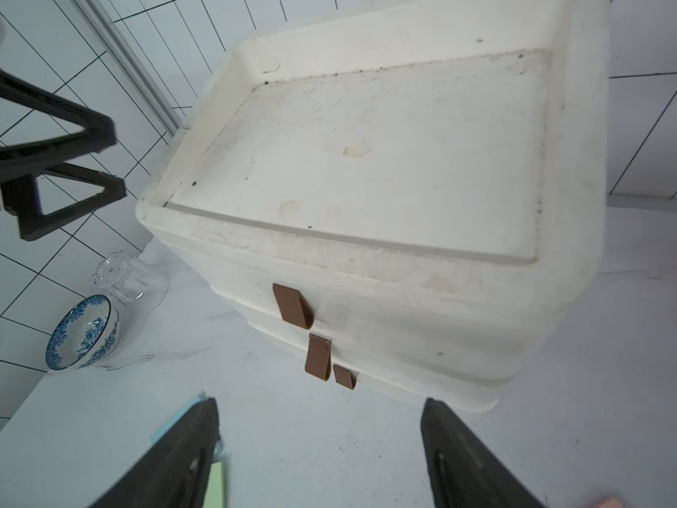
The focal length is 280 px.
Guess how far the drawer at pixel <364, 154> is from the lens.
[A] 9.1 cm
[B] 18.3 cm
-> [B]
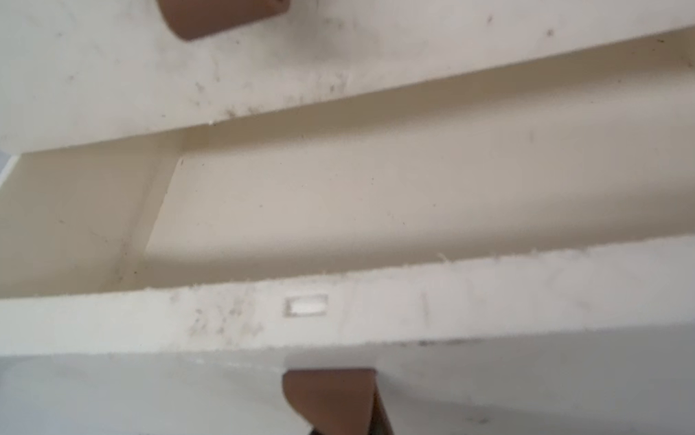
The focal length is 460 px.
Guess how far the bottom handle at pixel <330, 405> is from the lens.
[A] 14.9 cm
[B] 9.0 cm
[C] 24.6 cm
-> [B]
